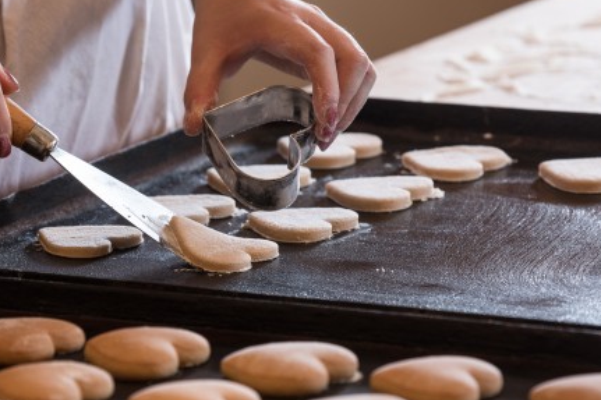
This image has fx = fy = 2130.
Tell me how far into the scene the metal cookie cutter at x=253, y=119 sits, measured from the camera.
Approximately 132.1 cm
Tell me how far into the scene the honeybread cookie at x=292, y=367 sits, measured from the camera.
Approximately 105.4 cm
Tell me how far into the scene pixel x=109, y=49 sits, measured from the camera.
Approximately 150.2 cm
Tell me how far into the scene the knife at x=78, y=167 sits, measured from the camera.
Approximately 123.9 cm
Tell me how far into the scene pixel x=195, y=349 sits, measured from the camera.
Approximately 108.7 cm
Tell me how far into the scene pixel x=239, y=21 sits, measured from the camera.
Approximately 133.6 cm
